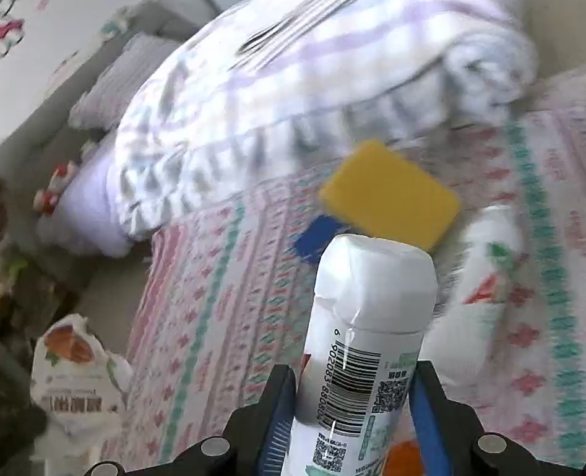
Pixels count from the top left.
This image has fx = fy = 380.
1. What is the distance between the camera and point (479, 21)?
7.7 inches
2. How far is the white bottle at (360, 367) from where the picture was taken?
3.9 inches
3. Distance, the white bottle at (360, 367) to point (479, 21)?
8.9 inches
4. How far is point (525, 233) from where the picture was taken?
8.7 inches
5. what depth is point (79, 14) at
70.4 inches
